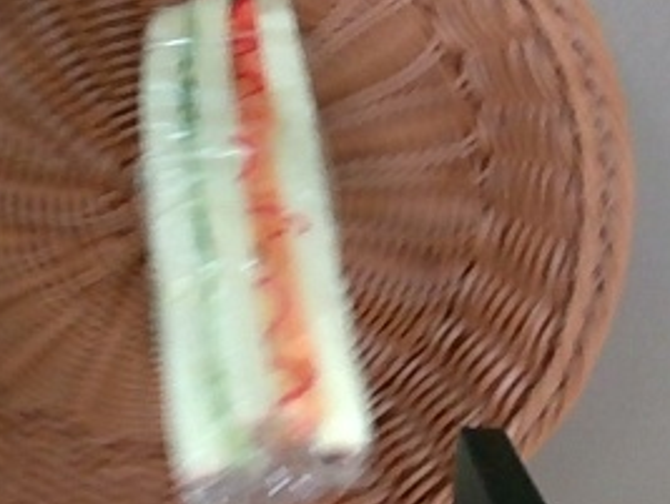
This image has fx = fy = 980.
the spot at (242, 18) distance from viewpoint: 29.7 centimeters.
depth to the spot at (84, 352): 36.4 centimeters.
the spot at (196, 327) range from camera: 25.7 centimeters.
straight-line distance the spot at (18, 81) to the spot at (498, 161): 16.7 centimeters.
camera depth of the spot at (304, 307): 26.0 centimeters.
